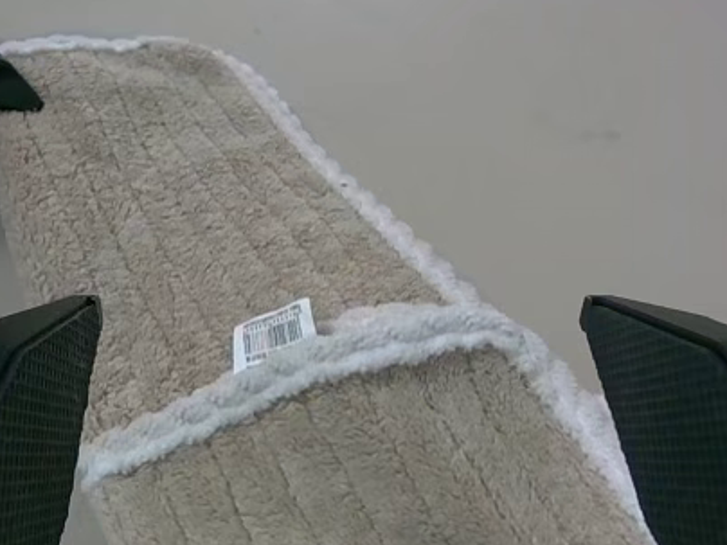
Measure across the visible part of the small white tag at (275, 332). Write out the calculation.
True size ≈ 2.2 cm
Endpoints: (233, 350), (311, 318)
Size in the image = √((311 - 233)² + (350 - 318)²) = 84 px
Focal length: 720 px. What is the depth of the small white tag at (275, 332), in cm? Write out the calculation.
Distance from the camera = focal length · true size / size in the image = 720 · 2.2 / 84 = 18.9 cm
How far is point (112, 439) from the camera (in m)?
0.17
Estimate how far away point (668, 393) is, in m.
0.08
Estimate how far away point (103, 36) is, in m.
0.32
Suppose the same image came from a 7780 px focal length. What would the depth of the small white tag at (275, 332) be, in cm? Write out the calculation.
Distance from the camera = focal length · true size / size in the image = 7780 · 2.2 / 84 = 203.8 cm
